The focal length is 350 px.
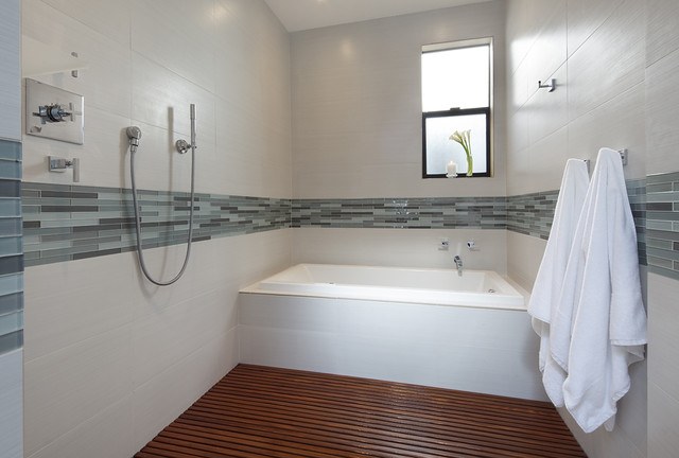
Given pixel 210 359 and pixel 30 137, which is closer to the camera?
pixel 30 137

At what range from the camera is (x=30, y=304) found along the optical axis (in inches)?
45.8

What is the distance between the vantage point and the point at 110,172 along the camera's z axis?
148 cm

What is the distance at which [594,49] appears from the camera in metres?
1.41

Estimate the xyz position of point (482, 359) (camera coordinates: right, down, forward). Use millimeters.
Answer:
(846, 776, 2076)

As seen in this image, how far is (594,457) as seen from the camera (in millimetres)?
1481

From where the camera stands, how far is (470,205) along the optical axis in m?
3.00

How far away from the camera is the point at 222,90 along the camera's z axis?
229 cm

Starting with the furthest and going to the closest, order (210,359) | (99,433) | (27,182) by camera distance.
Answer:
(210,359) → (99,433) → (27,182)

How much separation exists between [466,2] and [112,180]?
116 inches

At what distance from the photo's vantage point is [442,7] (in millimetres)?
2965

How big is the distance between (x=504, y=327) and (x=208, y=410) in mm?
1747

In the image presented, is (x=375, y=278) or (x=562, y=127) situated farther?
(x=375, y=278)

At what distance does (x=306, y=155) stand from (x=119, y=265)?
6.98 ft

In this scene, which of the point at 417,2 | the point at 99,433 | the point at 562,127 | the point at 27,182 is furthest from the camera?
the point at 417,2

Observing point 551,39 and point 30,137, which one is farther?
point 551,39

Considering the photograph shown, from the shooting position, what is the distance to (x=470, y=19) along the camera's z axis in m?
2.92

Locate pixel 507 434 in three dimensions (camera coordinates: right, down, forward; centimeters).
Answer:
(82, 100, 171)

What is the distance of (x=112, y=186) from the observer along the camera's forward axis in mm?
1487

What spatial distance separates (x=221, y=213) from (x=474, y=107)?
232cm

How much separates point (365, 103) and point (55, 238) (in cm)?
258

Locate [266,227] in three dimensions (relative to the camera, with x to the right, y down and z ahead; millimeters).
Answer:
(-605, -13, 2918)

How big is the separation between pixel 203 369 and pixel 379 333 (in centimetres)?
110
